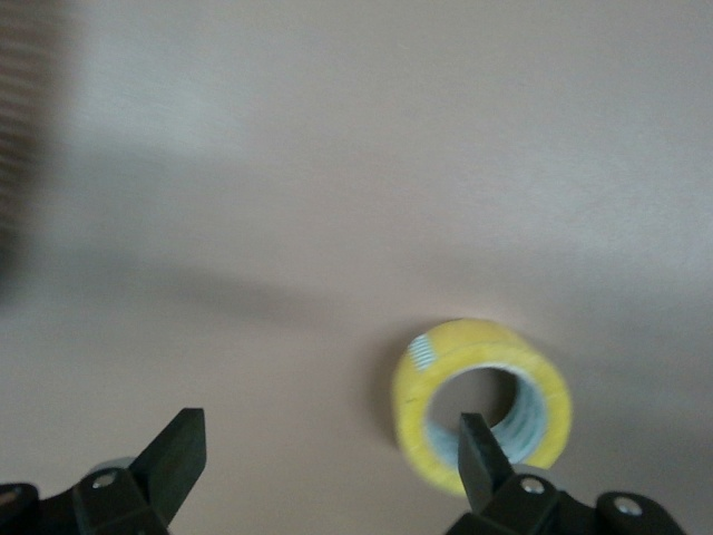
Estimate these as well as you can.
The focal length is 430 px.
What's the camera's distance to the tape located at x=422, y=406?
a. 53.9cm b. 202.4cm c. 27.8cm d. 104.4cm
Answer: c
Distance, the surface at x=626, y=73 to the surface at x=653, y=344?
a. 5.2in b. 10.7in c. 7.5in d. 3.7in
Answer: c
